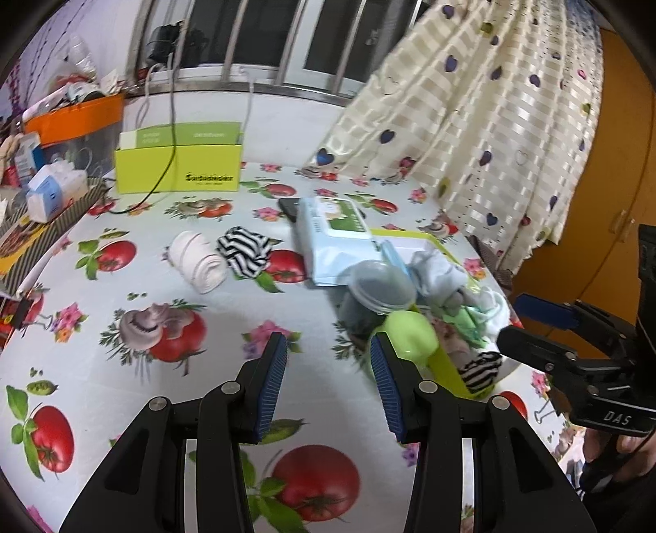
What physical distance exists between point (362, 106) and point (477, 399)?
2.102 ft

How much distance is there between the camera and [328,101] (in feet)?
1.717

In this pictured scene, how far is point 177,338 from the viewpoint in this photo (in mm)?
206

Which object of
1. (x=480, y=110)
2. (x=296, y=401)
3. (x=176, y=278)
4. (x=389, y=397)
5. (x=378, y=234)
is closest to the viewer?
(x=389, y=397)

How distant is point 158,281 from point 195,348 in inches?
4.17

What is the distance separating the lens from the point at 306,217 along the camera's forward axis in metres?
0.319

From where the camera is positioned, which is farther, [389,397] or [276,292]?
[276,292]

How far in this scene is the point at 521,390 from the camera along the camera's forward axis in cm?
24.1

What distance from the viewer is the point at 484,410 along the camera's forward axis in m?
0.065

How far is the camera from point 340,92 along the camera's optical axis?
0.533 meters

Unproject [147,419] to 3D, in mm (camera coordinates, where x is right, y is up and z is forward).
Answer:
(-56, -45, 54)

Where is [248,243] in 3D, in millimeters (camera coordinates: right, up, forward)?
(-89, 36, 277)

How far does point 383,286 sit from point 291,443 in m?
0.170

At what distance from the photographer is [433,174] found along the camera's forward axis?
0.672 metres

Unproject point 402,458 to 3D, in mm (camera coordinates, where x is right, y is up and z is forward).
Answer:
(65, -158, 167)

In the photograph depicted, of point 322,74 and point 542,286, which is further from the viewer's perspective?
point 542,286

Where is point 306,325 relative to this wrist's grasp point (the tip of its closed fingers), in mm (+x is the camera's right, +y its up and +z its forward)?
(-21, -17, 129)

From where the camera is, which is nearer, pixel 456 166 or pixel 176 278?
pixel 176 278

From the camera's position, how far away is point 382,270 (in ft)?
0.870

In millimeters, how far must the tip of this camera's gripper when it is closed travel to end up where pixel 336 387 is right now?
107

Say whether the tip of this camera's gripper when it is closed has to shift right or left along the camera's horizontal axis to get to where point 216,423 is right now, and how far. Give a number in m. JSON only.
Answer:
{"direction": "left", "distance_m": 0.031}

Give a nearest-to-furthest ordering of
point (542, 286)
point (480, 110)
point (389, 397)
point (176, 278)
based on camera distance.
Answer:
1. point (389, 397)
2. point (176, 278)
3. point (480, 110)
4. point (542, 286)

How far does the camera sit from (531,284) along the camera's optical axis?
805 mm

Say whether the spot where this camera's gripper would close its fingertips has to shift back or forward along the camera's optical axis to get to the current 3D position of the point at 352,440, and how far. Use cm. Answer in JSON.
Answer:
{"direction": "forward", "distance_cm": 4.6}

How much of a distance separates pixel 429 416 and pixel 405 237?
38.3 cm

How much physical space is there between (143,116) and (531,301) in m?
0.819

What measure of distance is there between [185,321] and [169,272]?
7.8cm
